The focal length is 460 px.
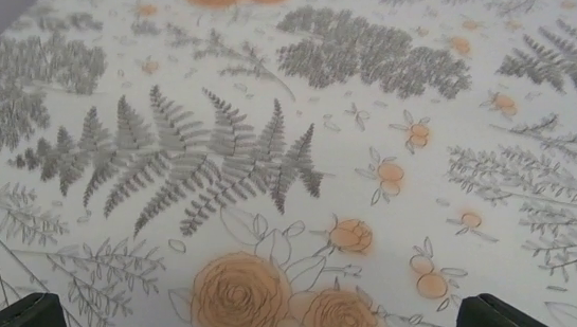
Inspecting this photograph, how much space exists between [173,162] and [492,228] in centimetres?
15.5

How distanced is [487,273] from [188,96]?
6.93 inches

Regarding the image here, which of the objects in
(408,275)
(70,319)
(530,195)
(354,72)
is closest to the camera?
(70,319)

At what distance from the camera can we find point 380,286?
0.193m

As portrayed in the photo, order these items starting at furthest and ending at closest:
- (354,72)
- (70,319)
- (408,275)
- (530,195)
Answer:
(354,72), (530,195), (408,275), (70,319)

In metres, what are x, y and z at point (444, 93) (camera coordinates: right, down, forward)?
(0.091, -0.041, 0.277)

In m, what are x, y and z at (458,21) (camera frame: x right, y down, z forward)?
(0.120, -0.100, 0.331)

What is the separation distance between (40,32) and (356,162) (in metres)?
0.226

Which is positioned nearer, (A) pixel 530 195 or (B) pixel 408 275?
(B) pixel 408 275

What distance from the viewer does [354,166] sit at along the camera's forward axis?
9.25 inches

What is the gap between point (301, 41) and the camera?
304mm

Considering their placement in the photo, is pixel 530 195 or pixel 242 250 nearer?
pixel 242 250

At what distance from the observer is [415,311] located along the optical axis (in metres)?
0.187

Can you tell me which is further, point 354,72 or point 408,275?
point 354,72

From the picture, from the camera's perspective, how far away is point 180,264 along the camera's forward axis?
19.2cm

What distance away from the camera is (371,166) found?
0.236m

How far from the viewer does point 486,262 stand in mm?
204

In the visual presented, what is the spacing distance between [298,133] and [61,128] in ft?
0.418

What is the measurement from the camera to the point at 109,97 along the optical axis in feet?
0.842

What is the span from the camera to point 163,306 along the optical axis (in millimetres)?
180

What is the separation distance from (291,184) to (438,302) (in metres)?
0.082

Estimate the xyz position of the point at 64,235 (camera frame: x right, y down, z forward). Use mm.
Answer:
(-100, 32, 197)
